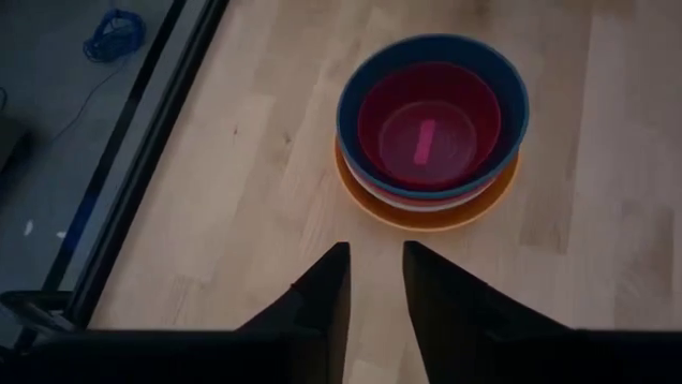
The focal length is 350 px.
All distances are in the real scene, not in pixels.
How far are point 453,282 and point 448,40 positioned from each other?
0.922 ft

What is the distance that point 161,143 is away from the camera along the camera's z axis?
1.449ft

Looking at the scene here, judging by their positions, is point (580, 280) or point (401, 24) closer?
point (580, 280)

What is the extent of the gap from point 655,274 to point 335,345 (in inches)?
15.06

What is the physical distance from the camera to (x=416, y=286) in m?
0.091

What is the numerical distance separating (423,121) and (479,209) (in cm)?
10.6

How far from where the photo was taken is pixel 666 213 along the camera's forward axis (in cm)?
32.7

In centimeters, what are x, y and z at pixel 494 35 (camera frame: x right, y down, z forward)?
(18.6, -18.8, 41.7)

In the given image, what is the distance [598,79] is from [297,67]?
351 mm

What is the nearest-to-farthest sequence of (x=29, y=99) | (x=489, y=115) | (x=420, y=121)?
(x=489, y=115), (x=420, y=121), (x=29, y=99)

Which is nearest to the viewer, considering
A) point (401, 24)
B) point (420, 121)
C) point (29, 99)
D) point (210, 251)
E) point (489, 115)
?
point (489, 115)

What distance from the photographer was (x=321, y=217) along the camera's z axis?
1.261 feet

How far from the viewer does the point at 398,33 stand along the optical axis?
44.1cm

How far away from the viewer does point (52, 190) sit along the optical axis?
4.859 ft

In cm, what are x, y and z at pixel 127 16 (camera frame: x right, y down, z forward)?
(-98.5, -80.7, 159.3)

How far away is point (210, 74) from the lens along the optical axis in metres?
0.472

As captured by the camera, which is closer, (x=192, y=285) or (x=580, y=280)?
(x=580, y=280)

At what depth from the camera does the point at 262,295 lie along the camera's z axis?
369mm

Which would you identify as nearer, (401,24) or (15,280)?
(401,24)

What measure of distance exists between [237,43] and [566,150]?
430mm

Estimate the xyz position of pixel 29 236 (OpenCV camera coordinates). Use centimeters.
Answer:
(-128.8, 18.4, 142.5)

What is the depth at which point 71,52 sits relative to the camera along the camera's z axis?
173.1 centimetres

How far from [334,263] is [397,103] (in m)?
0.291
